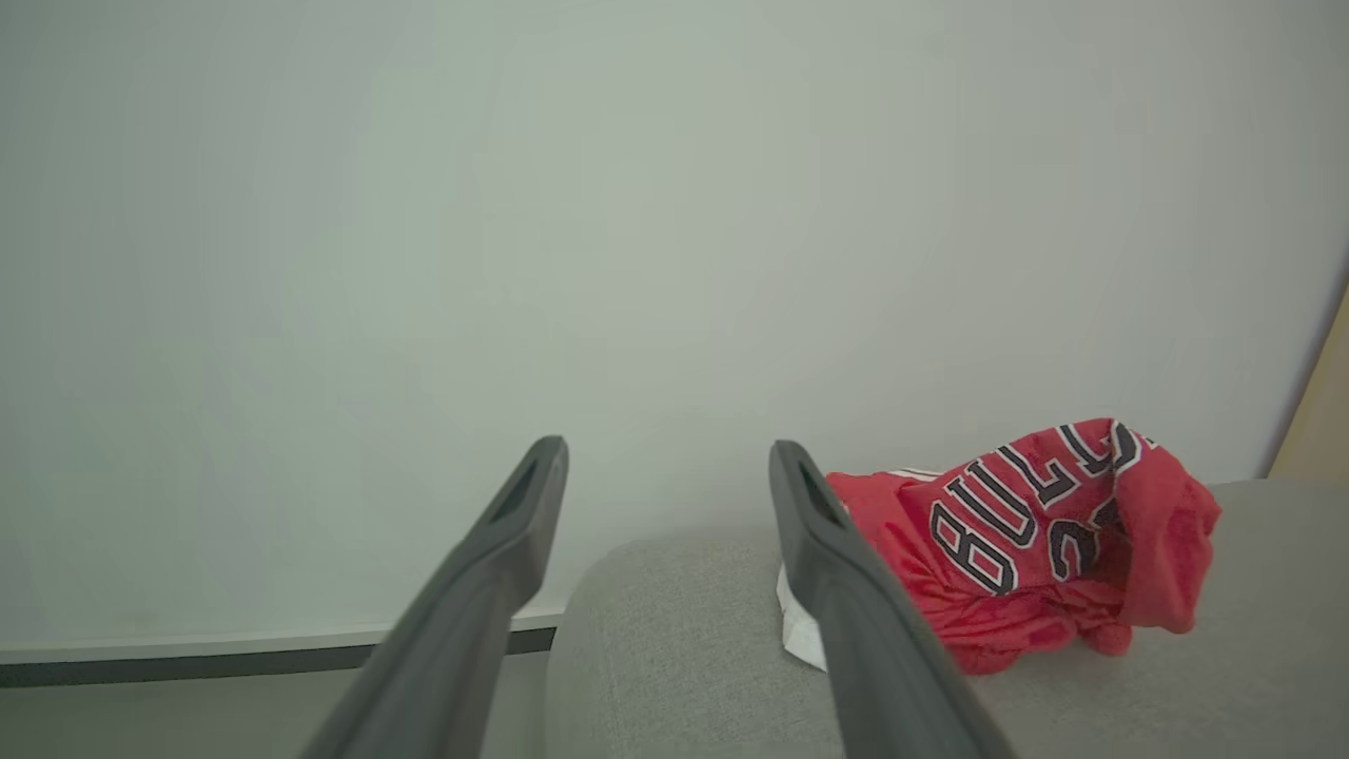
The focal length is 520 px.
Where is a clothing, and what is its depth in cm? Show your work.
Position in the image: (1033, 548)
Opposite edges: (1012, 442), (1055, 648)
Size in the image = sqrt((1055 - 1012)^2 + (648 - 442)^2) = 210 px
Actual size: about 12.3 cm
Distance = focal length * actual size / size in the image = 520 * 12.3 / 210 = 30.5 cm
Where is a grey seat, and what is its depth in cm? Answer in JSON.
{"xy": [684, 654], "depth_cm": 33.9}
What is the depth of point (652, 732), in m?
0.296
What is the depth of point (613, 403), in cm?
67.0
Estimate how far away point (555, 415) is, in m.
0.659
